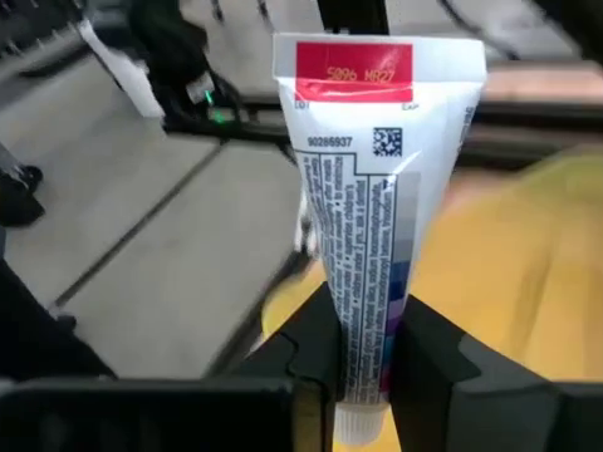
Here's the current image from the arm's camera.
Between the white tube @ (x=361, y=215) and pixel (x=112, y=324), the greater distance from the camera belongs to pixel (x=112, y=324).
Out of pixel (x=200, y=26) and pixel (x=366, y=186), the one further from the camera is pixel (x=200, y=26).
Along the camera's viewing axis, pixel (x=156, y=229) is 194.2 cm out.
The estimated depth of pixel (x=156, y=306) from the camera is 158.1 cm.
As for pixel (x=371, y=328) and pixel (x=42, y=21), the farther away is pixel (x=42, y=21).
The Euclidean distance from pixel (x=366, y=186) to pixel (x=156, y=229) measures 199.4 cm.
The distance from pixel (x=156, y=306) to pixel (x=200, y=26) is 132.4 cm.
